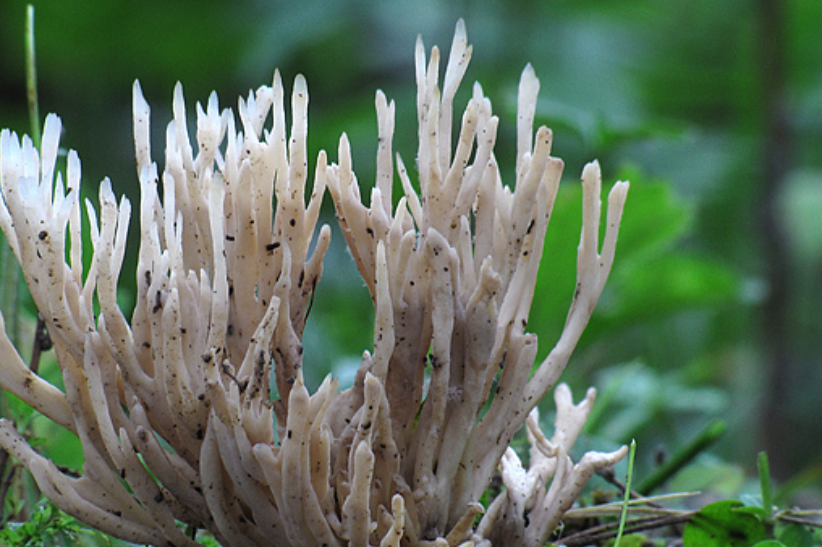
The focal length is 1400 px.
For this image, determine the depth of the green leaf @ 722,531. Round it.
Answer:
~19 cm
